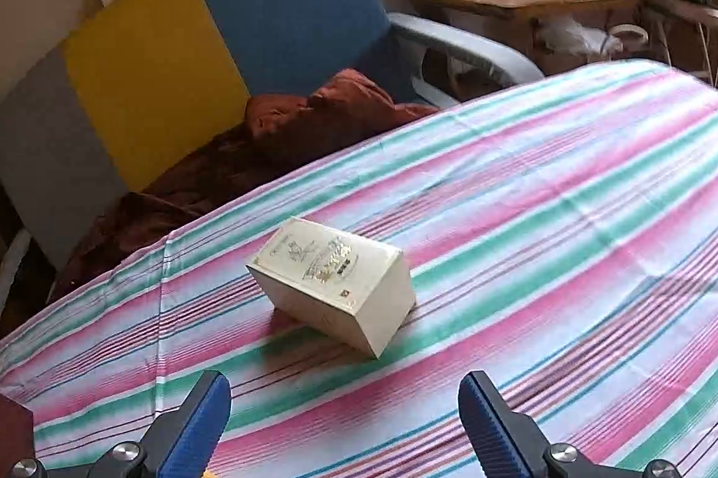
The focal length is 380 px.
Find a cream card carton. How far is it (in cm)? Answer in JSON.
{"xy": [346, 284], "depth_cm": 21.4}
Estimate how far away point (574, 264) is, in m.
0.226
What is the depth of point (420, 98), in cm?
84.9
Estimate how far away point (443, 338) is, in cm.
22.7
